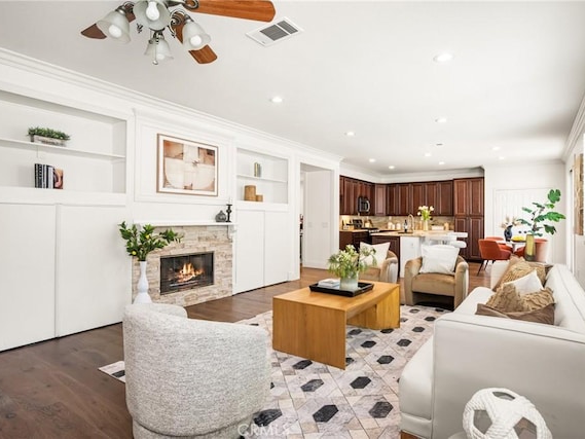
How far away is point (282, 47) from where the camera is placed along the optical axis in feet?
9.92

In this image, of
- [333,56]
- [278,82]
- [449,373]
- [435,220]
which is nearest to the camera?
[449,373]

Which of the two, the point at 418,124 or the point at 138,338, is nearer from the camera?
the point at 138,338

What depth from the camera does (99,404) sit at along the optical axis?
2.30 metres

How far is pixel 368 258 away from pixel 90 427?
3.60 metres

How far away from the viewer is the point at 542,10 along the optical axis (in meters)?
2.48

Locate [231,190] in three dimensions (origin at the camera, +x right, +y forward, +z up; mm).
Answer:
(-937, 5470, 445)

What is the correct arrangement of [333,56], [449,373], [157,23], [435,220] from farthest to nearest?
[435,220] > [333,56] > [157,23] > [449,373]

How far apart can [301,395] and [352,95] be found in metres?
3.27

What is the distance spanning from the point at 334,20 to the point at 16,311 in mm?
3744

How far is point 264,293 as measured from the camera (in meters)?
5.64

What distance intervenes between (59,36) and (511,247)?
840cm

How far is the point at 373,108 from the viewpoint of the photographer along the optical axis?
4711 mm

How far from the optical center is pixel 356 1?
238 cm

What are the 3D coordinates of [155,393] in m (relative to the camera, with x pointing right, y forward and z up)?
(-0.66, 1.71, -0.84)

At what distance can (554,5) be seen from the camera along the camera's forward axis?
2.42m

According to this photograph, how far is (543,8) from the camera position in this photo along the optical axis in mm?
2452

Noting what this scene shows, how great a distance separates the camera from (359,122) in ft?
17.8

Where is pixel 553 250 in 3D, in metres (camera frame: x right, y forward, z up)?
(6.48, 8.86, -0.76)

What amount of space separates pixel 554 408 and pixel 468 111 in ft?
13.9

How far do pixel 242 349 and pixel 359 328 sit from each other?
7.61 ft

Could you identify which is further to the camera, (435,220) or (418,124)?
(435,220)

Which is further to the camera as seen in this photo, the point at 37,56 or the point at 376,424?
the point at 37,56
